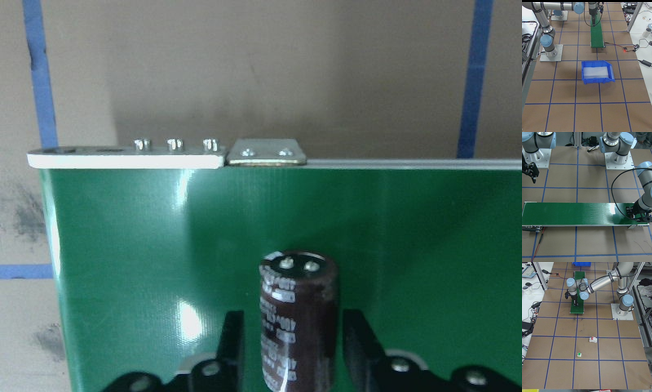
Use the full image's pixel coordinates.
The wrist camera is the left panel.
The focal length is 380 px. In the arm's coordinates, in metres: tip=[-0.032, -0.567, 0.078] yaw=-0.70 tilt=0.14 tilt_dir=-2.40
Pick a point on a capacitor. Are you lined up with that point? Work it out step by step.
Capacitor: at (299, 291)
Spot straight below the gripper: (292, 332)
Gap right in the picture ≈ 0.002 m
Gap up in the picture ≈ 0.029 m
Picture right, in the arm's axes = (cos(yaw), sin(yaw)) = (cos(-0.70), sin(-0.70)) = (0.765, -0.644)
Picture up, in the arm's axes = (-sin(yaw), cos(yaw)) = (0.644, 0.765)
Move = gap right × picture right + gap up × picture up = 0.002 × (0.765, -0.644) + 0.029 × (0.644, 0.765) = (0.020, 0.021) m
Goal = tip + move = (-0.032, -0.567) + (0.020, 0.021) = (-0.012, -0.546) m
Distance to move = √(0.020² + 0.021²) = 0.029 m
Lined up (within 0.02 m)? 0.029 ≥ 0.02, so no
